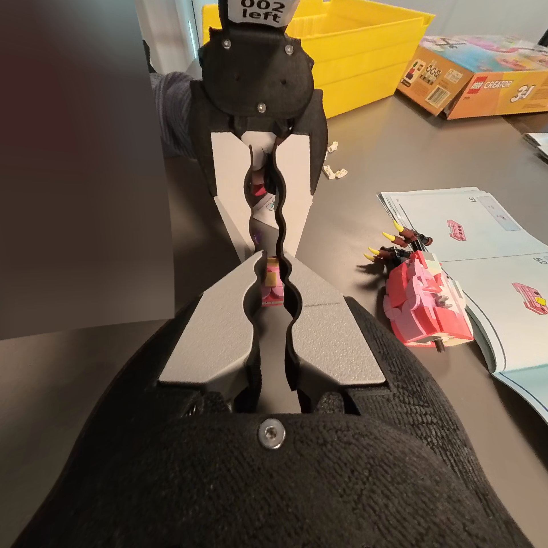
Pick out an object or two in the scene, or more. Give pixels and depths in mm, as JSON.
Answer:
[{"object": "opened cardboard box", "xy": [474, 89], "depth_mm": 343}, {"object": "yellow bin", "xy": [370, 44], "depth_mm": 311}]

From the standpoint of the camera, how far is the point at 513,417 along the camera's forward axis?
0.145 m

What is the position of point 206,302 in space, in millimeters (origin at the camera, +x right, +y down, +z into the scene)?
(-28, 11, 94)

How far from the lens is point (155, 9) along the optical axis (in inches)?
74.62

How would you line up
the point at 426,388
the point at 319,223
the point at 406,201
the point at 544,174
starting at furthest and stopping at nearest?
1. the point at 544,174
2. the point at 406,201
3. the point at 319,223
4. the point at 426,388

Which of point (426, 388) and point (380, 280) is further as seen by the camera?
point (380, 280)

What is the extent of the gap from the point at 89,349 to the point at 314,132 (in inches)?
8.56

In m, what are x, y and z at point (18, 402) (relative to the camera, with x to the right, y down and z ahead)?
(-0.156, 0.079, 0.141)

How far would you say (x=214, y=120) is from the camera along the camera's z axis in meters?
0.149

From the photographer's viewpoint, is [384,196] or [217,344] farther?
[384,196]

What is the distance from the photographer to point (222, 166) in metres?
0.152

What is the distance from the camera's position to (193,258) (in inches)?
8.12

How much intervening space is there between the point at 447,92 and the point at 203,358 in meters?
0.505

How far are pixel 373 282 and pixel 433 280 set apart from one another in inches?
1.73

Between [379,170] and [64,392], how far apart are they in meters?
0.369

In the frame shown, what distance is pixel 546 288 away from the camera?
182 mm

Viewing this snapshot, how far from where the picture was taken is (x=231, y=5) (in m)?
0.126

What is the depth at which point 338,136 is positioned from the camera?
1.110ft
